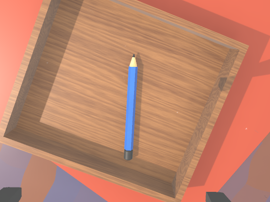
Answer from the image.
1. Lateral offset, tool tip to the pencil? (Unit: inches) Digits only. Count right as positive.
0.1
